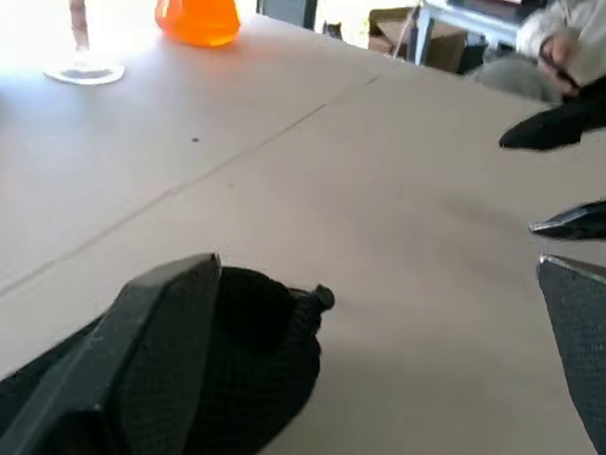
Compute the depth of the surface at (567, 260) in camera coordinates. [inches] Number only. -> 3.6
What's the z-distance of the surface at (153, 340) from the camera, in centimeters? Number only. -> 6.8
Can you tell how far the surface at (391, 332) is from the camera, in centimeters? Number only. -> 21.8
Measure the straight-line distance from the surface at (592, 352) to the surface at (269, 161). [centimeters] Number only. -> 27.9
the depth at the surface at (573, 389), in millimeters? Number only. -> 83
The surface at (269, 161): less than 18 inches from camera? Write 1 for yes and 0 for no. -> 1
